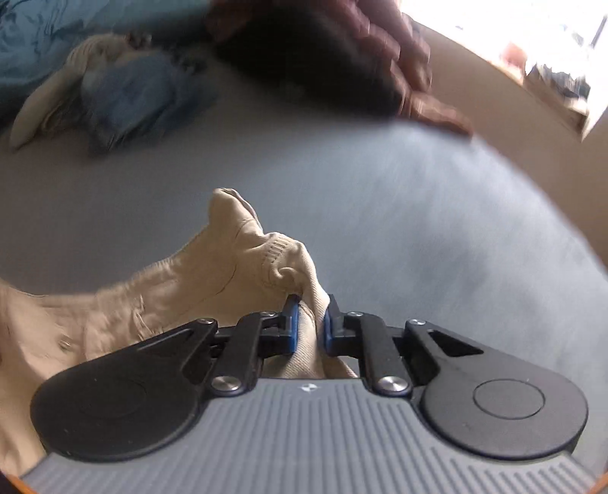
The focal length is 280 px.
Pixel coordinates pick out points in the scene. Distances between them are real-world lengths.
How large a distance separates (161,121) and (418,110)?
482 mm

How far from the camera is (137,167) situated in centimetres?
32.4

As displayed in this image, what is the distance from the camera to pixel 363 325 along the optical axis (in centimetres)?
9.7

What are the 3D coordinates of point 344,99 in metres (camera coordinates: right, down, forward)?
(0.059, -0.280, 0.450)

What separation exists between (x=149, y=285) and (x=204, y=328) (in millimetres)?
112

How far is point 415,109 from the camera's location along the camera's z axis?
0.50 meters

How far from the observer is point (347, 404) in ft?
0.18

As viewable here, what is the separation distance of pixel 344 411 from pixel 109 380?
5.8 centimetres

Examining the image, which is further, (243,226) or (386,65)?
(386,65)

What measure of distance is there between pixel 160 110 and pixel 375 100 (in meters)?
0.37

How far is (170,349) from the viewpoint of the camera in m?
0.08

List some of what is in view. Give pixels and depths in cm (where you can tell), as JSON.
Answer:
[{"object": "beige trousers", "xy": [171, 296], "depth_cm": 17.0}, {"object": "dark garment", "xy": [304, 64]}]

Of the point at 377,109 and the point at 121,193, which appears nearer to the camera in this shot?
the point at 121,193

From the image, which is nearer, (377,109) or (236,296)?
(236,296)

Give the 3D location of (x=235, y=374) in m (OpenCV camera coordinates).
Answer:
(-0.019, 0.030, 0.065)

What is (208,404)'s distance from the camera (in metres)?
0.05

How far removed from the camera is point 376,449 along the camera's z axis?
4.3 centimetres

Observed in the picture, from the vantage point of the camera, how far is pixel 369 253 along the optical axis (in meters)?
0.32
